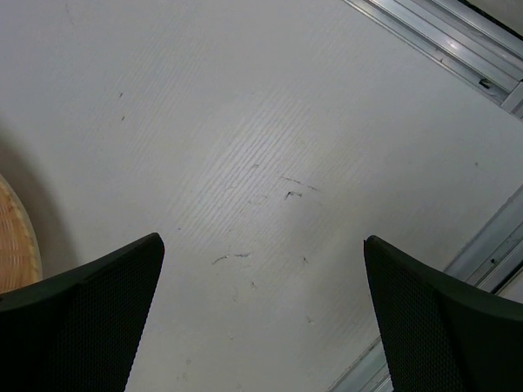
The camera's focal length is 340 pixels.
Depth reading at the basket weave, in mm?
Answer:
about 320 mm
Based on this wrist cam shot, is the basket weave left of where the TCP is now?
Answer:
yes
